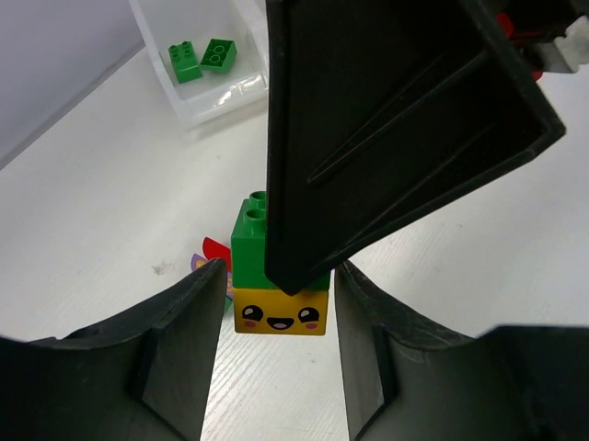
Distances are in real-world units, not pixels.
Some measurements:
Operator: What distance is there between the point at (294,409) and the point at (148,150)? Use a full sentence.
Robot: From the point at (294,409) to the point at (148,150) it is 0.325 meters.
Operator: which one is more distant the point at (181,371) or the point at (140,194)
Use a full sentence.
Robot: Ranking the point at (181,371) and the point at (140,194) by depth, the farther comes out as the point at (140,194).
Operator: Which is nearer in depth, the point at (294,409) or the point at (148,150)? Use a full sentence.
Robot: Comparing the point at (294,409) and the point at (148,150), the smaller distance from the camera belongs to the point at (294,409).
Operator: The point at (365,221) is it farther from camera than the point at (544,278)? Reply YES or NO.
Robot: NO
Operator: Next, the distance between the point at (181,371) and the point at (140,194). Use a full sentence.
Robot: The distance separating the point at (181,371) and the point at (140,194) is roughly 0.350 meters.
